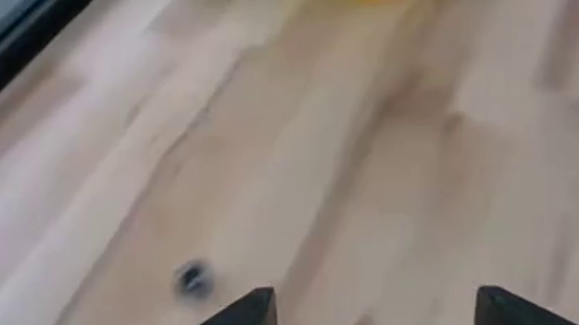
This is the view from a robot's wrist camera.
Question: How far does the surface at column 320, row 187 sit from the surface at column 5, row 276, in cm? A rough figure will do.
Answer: 17

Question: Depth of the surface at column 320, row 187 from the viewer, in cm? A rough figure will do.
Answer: 31

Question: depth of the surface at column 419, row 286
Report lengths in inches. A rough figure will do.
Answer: 10

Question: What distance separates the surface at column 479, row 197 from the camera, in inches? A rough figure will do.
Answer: 12

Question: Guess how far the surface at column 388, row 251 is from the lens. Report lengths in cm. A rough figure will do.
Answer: 28

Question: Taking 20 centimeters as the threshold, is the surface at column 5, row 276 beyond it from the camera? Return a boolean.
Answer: True

